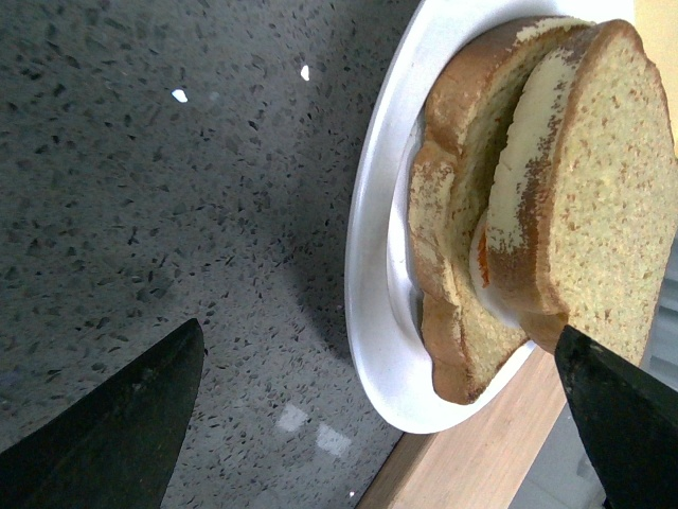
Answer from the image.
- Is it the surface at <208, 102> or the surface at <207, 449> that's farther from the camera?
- the surface at <207, 449>
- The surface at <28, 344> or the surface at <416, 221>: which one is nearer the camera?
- the surface at <28, 344>
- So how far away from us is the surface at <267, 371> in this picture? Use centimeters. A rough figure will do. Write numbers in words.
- fourteen centimetres
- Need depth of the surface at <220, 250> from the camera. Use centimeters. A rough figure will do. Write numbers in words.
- eleven centimetres
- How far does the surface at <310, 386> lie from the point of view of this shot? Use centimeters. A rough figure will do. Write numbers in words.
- sixteen centimetres
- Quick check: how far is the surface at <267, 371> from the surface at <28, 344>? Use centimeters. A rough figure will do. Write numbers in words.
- seven centimetres
